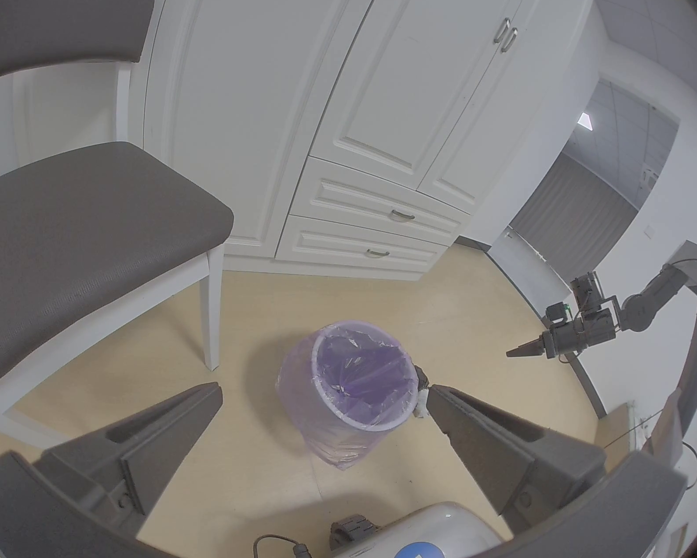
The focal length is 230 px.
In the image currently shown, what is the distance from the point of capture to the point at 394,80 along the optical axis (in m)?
0.452

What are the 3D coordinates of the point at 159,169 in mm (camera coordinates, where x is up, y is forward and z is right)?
(164, 249, -276)

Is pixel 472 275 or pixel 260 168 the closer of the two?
pixel 260 168

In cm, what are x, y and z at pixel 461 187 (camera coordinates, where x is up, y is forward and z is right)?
(35.1, 81.1, 44.4)

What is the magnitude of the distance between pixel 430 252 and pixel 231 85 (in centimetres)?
98.3

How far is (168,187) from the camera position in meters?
0.230

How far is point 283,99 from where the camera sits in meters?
0.410

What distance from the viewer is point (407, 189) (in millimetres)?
728

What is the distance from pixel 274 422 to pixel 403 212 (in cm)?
76.7

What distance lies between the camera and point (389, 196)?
2.391 ft

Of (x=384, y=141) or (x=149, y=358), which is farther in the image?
(x=384, y=141)

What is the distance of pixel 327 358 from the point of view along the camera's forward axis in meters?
0.466

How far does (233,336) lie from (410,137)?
2.504 feet

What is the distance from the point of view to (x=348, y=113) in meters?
0.485

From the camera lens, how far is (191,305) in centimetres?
57.2

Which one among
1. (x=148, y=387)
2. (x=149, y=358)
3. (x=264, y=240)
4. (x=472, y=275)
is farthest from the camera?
(x=472, y=275)

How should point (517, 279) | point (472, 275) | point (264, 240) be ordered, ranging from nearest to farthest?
point (264, 240)
point (472, 275)
point (517, 279)

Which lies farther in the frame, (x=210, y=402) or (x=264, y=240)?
(x=264, y=240)

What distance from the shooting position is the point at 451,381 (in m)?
0.825

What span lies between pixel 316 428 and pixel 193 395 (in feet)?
1.129

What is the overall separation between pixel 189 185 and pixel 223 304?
46.8 cm

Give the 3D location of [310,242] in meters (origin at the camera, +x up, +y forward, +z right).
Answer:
(0.124, 0.759, -0.128)

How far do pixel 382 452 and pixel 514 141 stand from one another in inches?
45.89
